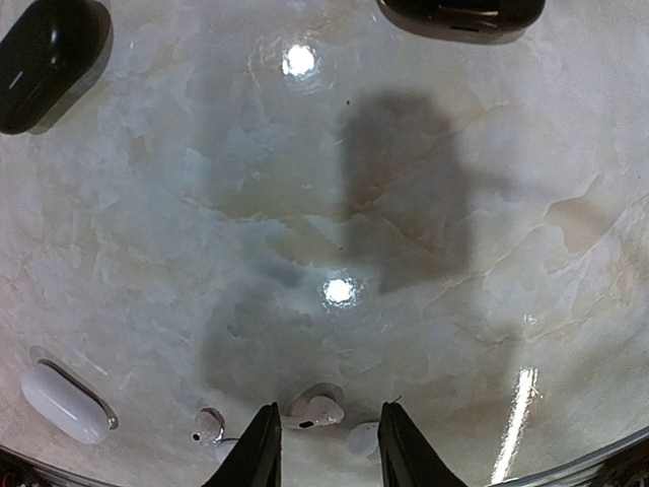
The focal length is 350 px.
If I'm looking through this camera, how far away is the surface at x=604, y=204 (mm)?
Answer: 108
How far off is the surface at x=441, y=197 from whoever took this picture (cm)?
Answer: 11.2
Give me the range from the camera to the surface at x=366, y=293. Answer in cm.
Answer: 12.7
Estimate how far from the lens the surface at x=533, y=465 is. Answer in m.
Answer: 0.172
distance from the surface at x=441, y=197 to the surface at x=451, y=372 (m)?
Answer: 0.080
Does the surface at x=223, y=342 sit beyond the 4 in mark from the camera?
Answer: Yep.
